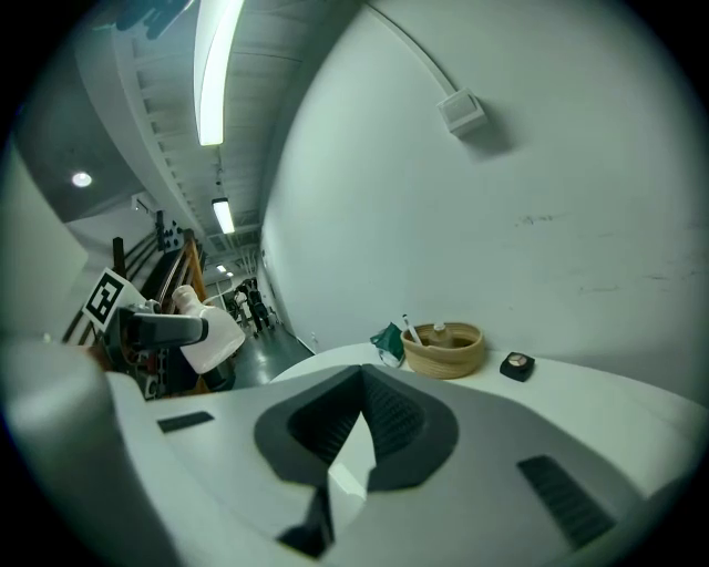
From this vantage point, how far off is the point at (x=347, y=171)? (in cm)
Approximately 62cm.
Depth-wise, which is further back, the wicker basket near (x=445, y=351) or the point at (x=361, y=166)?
That's the point at (x=361, y=166).
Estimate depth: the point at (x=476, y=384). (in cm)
About 28cm.
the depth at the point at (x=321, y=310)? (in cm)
About 132cm from the camera.
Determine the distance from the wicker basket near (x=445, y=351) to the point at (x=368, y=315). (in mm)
About 484mm.
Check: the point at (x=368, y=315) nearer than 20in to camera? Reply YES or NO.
NO
